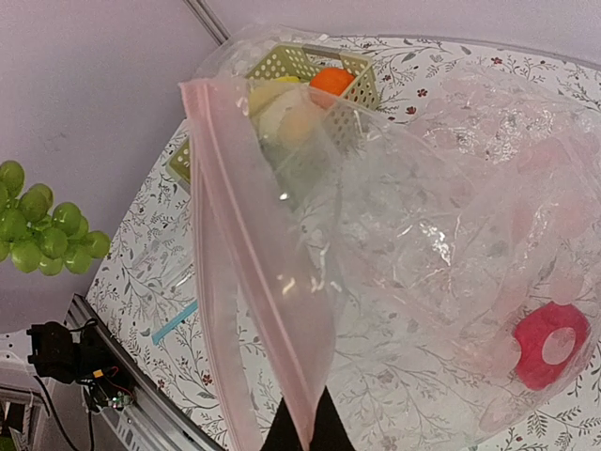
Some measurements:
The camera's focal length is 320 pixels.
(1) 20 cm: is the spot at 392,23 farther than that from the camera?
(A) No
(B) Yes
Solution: B
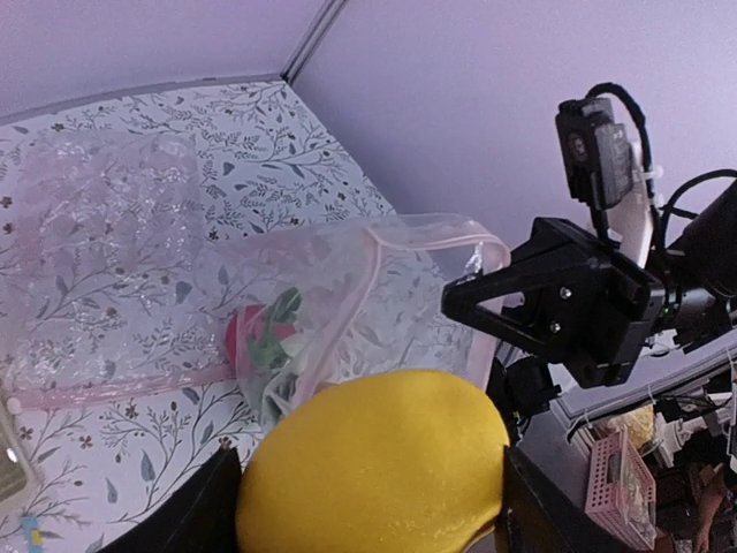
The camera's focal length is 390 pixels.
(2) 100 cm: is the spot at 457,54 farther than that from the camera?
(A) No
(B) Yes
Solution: A
